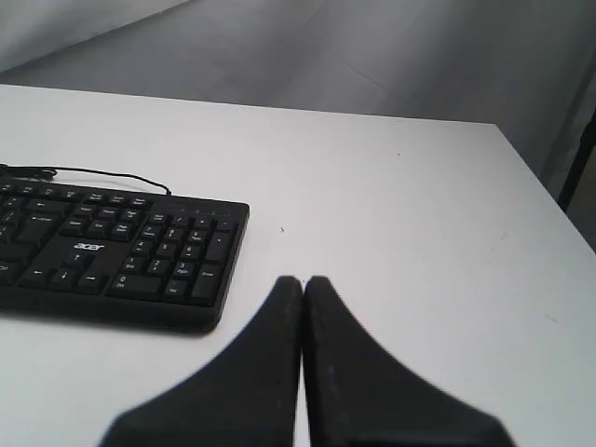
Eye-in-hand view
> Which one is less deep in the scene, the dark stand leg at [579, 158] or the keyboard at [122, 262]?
the keyboard
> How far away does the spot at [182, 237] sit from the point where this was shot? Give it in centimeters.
approx. 37.7 centimeters
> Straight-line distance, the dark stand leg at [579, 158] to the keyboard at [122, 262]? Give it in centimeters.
approx. 87.8 centimeters
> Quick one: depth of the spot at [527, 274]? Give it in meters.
approx. 0.394 meters
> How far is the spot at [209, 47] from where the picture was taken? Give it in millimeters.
approx. 819 millimeters
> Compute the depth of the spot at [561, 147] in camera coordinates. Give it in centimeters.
approx. 88.9 centimeters
